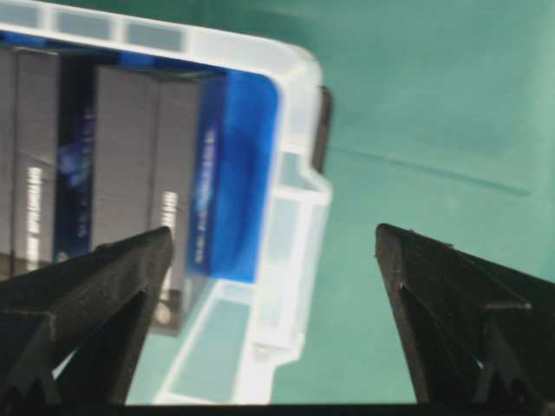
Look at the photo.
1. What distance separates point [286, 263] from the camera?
Roughly 9.5 in from the viewpoint.
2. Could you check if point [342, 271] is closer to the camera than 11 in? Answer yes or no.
no
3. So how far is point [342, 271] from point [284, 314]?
Somewhere around 6.9 in.
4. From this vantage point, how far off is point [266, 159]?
Maybe 14.5 in.
